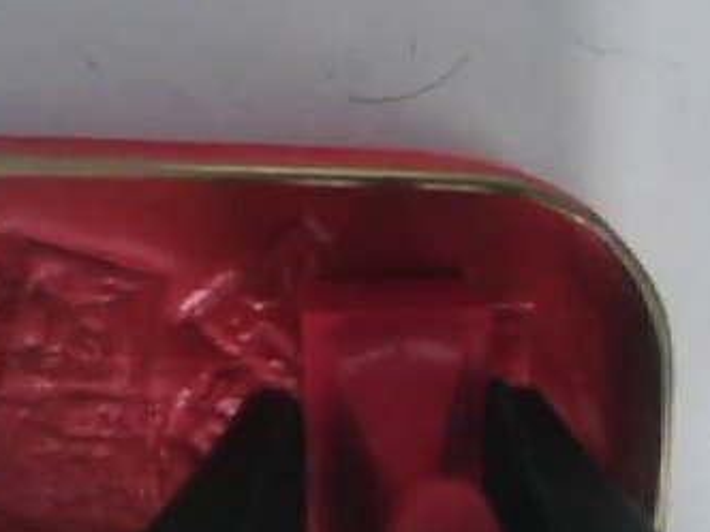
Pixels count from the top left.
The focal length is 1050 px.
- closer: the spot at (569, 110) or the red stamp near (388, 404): The red stamp near (388, 404).
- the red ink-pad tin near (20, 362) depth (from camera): 144 mm.
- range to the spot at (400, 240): 144 mm.
